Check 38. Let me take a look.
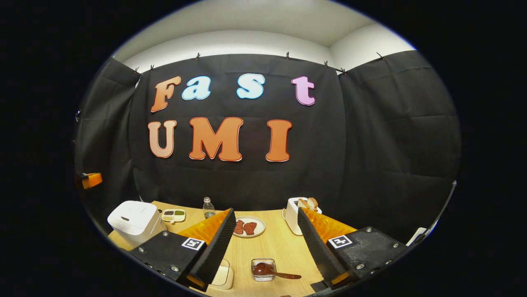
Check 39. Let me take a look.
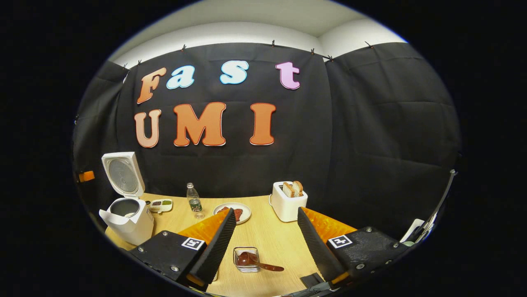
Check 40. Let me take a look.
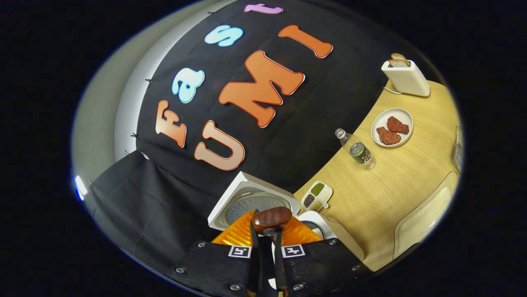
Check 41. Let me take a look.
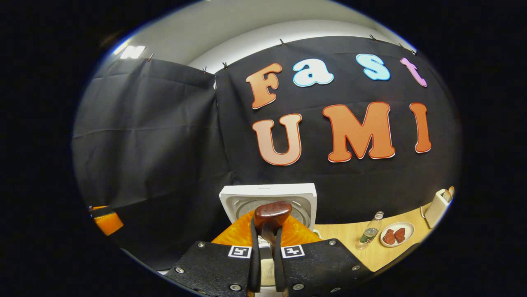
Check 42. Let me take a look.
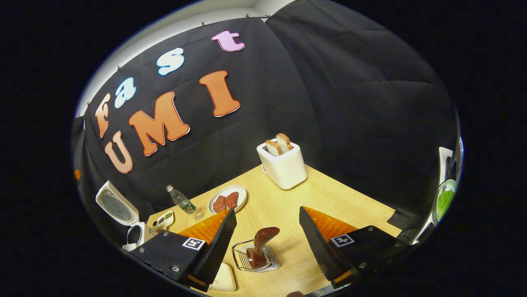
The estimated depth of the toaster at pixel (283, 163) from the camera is 0.417 m.
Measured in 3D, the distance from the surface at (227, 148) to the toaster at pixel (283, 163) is 0.437 m.
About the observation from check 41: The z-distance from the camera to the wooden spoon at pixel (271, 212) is 0.100 m.
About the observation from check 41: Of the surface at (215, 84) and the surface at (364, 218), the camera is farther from the surface at (215, 84).
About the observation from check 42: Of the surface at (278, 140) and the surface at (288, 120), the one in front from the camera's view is the surface at (278, 140).
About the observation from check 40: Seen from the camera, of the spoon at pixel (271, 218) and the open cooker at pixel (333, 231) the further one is the open cooker.
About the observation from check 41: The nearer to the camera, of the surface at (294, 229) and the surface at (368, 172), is the surface at (294, 229).
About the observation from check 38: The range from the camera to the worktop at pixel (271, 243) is 0.458 m.
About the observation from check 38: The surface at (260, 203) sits 0.879 m from the camera.
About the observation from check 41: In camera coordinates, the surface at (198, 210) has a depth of 0.656 m.
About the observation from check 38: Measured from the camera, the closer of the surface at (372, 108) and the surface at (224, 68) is the surface at (372, 108).
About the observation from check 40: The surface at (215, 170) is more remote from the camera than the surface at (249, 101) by 0.220 m.
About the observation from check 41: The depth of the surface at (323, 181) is 0.629 m.
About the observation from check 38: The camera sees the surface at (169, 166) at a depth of 0.776 m.
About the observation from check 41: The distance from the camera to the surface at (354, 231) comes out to 0.410 m.
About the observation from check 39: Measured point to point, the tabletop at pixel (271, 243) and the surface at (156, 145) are 0.962 m apart.
